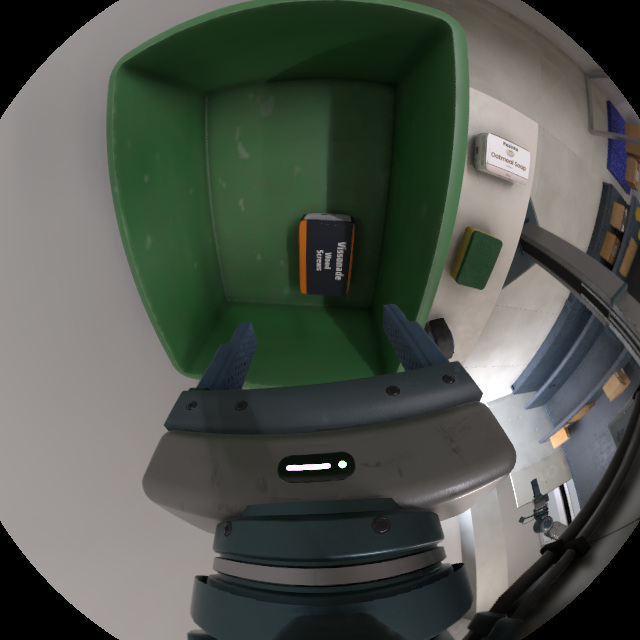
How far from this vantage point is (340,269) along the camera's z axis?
0.990ft

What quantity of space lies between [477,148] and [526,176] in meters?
0.091

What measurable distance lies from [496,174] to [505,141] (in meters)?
0.057

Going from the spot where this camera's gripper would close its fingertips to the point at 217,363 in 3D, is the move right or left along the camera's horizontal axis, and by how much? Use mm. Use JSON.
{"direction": "left", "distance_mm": 55}

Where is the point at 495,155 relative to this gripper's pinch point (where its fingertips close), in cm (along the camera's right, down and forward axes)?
(24.6, -23.3, 2.6)

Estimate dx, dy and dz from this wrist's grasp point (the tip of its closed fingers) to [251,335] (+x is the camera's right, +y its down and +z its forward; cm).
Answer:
(-4.7, 0.7, -0.7)

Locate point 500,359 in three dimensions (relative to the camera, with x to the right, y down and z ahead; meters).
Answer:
(1.737, 0.380, 1.689)

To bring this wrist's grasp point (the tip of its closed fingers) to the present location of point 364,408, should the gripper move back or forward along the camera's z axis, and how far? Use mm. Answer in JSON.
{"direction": "back", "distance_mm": 100}

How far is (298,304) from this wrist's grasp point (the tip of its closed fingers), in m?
0.243

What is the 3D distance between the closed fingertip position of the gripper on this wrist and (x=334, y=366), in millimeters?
143

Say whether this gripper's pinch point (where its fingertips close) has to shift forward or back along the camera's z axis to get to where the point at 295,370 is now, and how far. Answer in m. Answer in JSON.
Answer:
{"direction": "forward", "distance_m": 0.122}

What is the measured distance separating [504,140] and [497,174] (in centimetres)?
5.8

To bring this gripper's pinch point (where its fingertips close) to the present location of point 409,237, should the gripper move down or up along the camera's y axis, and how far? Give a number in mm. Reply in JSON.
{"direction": "up", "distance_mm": 87}

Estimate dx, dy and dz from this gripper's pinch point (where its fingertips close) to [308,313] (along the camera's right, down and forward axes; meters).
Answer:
(-0.018, -0.015, 0.220)

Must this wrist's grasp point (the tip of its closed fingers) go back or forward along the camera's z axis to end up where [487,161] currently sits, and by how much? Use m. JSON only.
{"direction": "forward", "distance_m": 0.035}

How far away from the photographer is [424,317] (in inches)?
7.48

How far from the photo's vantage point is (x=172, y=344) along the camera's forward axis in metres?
0.250

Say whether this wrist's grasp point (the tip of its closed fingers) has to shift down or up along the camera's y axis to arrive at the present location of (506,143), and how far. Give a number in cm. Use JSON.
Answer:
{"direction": "up", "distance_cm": 25.4}

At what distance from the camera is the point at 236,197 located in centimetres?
29.2

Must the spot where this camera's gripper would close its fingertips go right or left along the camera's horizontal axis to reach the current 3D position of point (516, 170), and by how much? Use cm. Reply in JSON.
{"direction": "right", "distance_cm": 29.1}
